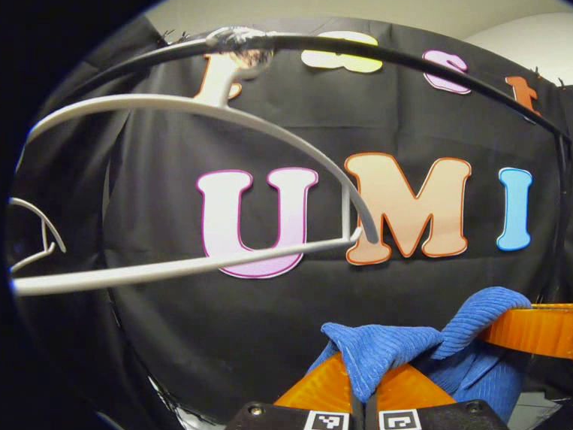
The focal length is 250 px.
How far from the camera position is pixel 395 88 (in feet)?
1.751

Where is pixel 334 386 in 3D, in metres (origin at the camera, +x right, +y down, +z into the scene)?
(0.015, 0.089, 0.083)

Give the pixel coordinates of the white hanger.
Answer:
(202,264)

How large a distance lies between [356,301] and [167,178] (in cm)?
63.1

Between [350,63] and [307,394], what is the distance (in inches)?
29.93

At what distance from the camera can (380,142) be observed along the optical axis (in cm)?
53.9

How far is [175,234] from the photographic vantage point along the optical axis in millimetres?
604

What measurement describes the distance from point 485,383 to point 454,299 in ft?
1.729

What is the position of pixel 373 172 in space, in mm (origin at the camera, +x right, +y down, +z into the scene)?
(200, -118, 535)

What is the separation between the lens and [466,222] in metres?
0.497

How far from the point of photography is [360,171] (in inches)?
21.29

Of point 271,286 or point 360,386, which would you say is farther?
point 271,286

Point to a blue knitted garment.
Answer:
[407,347]

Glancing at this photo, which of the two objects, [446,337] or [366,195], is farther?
[366,195]

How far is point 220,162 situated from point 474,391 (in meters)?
0.678

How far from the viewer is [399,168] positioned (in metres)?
0.527

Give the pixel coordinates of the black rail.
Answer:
(407,58)

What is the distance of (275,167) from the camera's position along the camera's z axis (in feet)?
1.965

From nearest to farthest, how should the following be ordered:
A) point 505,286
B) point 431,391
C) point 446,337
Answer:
point 431,391 → point 446,337 → point 505,286

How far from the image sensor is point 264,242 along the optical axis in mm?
584
